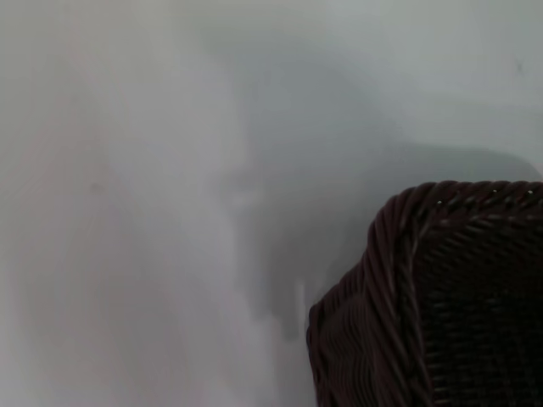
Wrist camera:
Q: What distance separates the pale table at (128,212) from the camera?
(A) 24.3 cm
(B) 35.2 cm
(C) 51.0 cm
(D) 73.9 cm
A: A
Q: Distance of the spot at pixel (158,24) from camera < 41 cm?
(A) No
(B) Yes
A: B
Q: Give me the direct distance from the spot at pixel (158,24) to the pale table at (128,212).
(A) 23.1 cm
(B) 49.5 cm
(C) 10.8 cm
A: C
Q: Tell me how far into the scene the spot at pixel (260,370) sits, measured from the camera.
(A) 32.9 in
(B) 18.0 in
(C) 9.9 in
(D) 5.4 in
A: C
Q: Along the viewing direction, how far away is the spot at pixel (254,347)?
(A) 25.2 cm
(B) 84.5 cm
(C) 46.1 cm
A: A
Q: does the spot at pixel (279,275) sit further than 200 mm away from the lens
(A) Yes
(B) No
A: A
